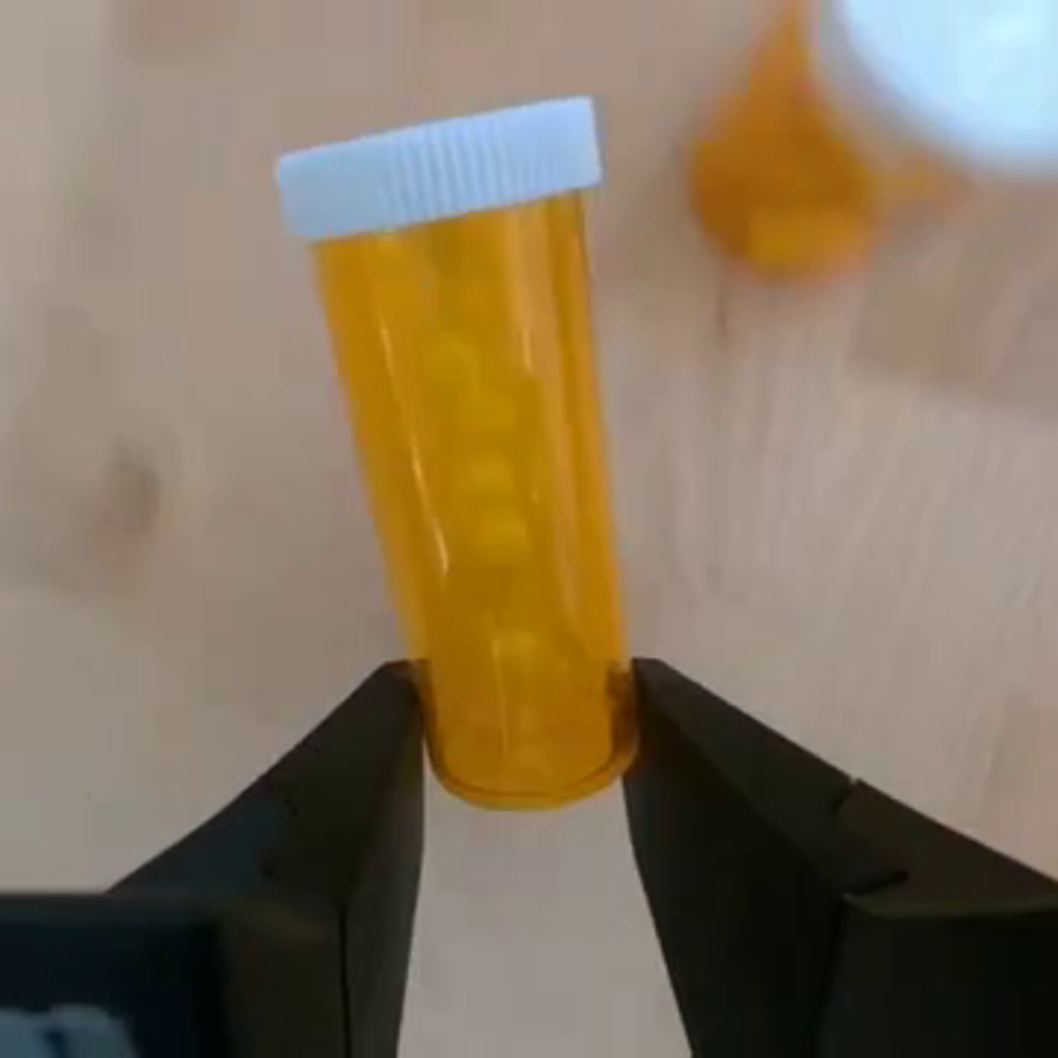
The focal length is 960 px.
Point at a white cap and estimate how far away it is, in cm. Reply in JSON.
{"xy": [436, 171], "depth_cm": 7.1}
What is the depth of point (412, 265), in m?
0.08
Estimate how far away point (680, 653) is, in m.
0.17
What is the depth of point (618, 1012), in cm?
17.1
